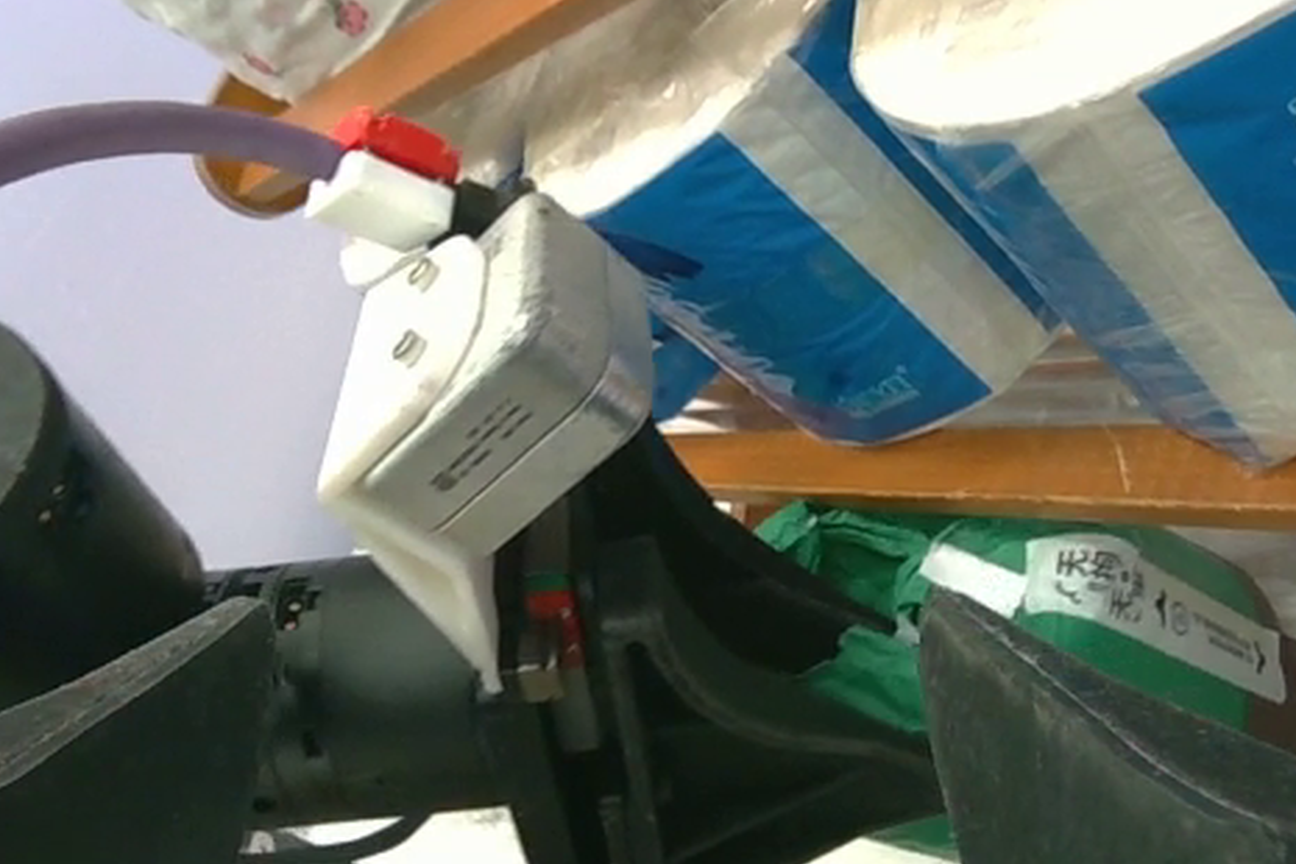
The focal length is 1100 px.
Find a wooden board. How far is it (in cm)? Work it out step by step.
Position in the image: (1152, 475)
Endpoints: (1096, 518), (1098, 429)
Apparent size = √((1098 - 1096)² + (518 - 429)²) = 89 px
Actual size ≈ 1.9 cm
Depth = focal length · actual size / apparent size = 1100 · 1.9 / 89 = 23.5 cm
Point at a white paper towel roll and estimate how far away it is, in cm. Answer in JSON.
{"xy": [1202, 43], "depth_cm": 12.7}
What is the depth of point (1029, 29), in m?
0.147
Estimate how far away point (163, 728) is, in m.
0.114
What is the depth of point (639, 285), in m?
0.175
